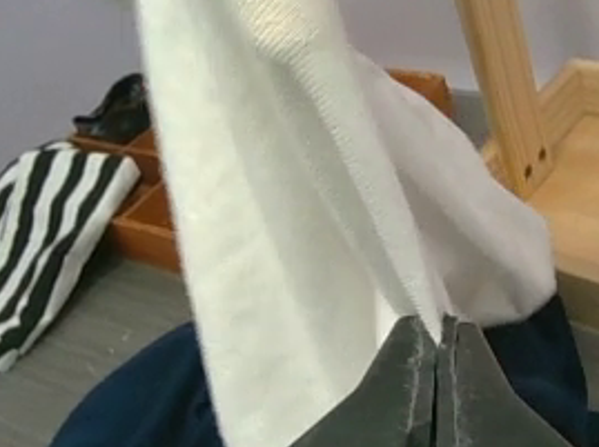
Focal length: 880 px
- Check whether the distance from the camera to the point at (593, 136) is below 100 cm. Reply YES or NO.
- YES
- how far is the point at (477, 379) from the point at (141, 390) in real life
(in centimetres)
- Approximately 30.9 cm.
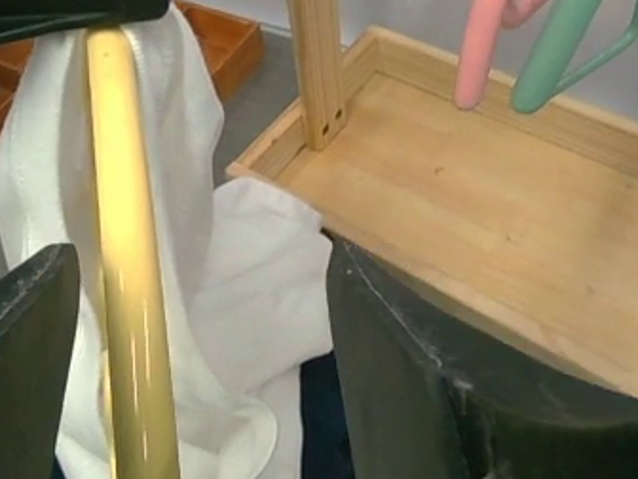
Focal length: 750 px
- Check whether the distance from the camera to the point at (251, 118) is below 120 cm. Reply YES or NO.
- YES
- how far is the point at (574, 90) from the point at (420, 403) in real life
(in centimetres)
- Approximately 72.0 cm.
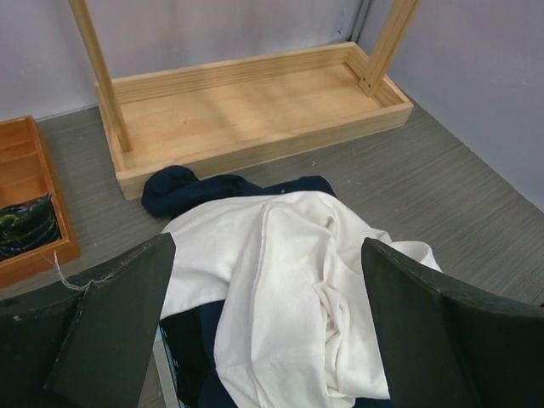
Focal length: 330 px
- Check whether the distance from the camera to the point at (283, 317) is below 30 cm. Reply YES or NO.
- YES
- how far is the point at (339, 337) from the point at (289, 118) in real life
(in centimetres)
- Approximately 50.3 cm.
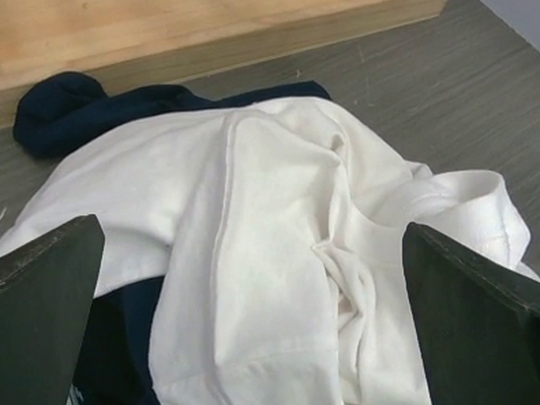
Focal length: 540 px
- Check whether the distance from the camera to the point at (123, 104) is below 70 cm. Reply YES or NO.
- YES
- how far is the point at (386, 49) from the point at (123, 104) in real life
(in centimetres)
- Approximately 35.2 cm.
